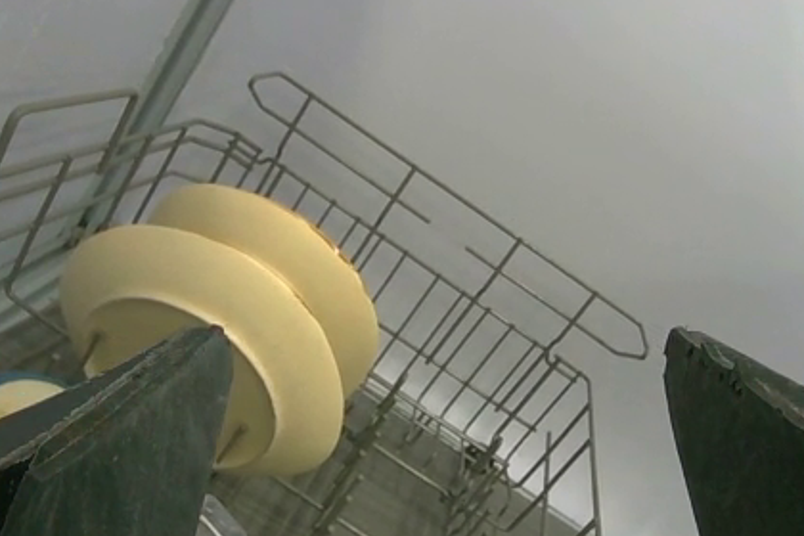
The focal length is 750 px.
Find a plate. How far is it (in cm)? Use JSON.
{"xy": [140, 284], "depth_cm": 41.7}
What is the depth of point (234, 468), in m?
0.469
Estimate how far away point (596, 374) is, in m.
0.814
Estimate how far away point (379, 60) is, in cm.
71.4
